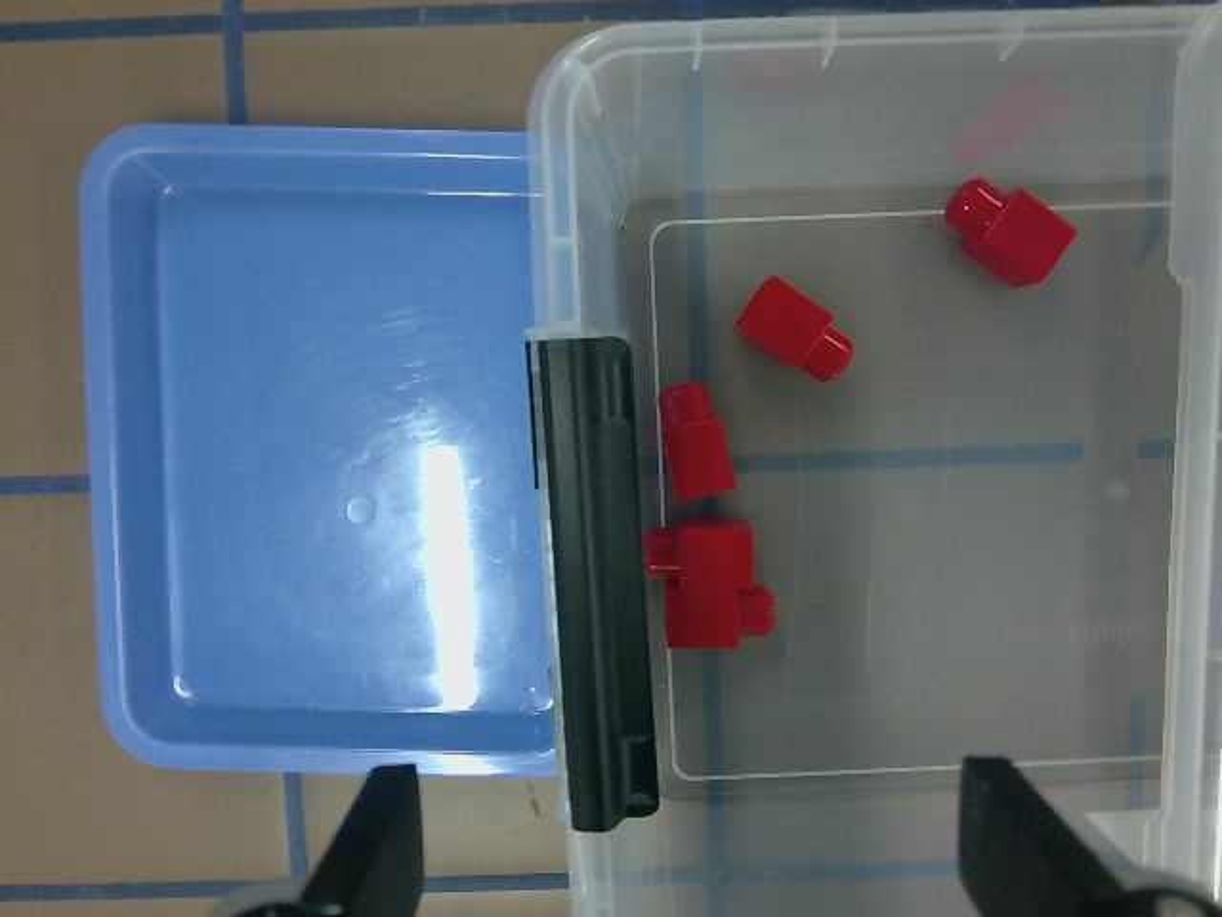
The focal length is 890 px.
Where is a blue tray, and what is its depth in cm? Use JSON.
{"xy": [319, 577], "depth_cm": 48.9}
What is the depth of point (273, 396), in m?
0.480
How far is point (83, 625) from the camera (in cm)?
49.4
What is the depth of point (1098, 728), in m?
0.492
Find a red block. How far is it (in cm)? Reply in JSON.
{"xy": [1016, 237], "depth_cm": 43.8}
